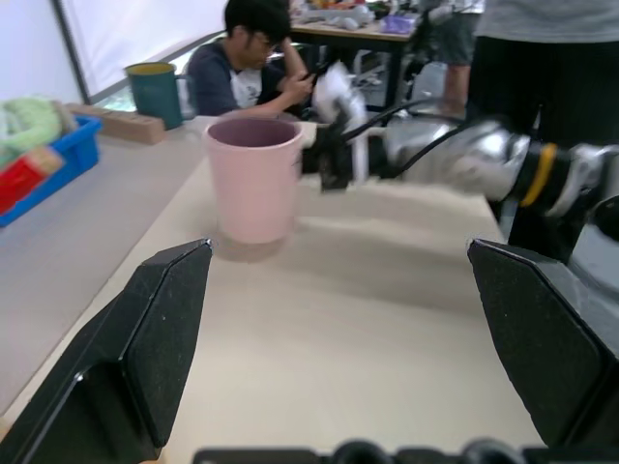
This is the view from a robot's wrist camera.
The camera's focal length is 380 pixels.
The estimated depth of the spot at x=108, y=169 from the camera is 0.544 m.
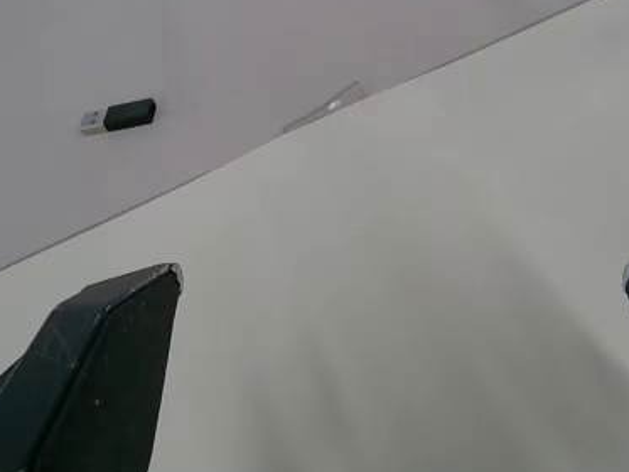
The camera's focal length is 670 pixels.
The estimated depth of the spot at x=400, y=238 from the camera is 0.215 m.
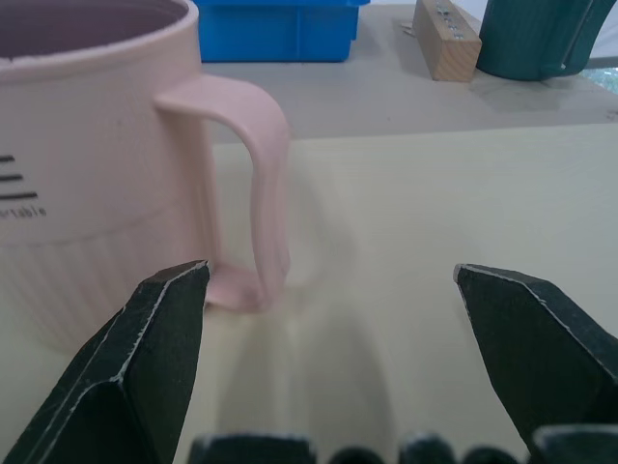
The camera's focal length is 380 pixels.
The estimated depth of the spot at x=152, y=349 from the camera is 0.064 m.
